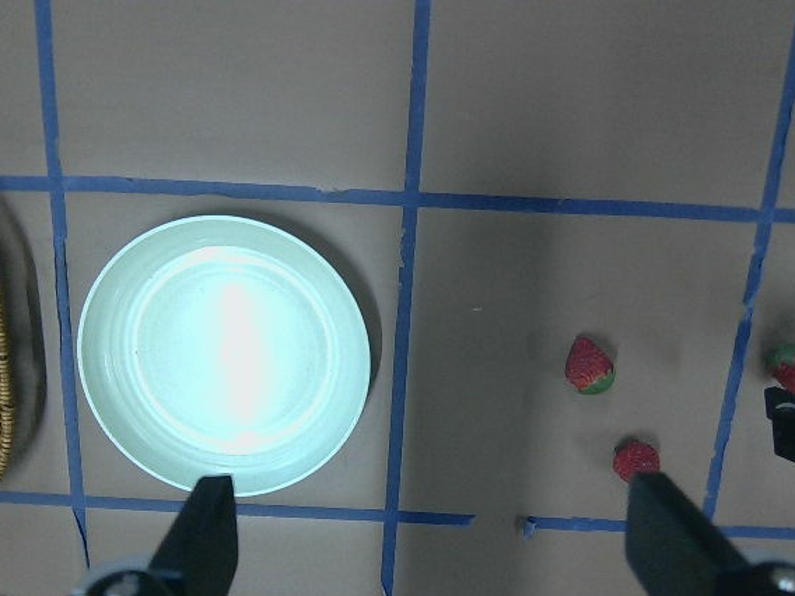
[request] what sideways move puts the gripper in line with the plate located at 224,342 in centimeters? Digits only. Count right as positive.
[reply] -12.9
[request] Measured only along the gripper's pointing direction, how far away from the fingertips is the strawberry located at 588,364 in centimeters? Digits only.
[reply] 28.3
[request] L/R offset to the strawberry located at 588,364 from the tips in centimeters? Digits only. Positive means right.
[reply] 12.0
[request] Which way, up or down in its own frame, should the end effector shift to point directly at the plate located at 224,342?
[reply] down
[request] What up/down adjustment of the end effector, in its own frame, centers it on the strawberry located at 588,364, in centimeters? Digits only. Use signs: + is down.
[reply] 4.1
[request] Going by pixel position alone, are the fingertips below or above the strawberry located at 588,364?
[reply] below
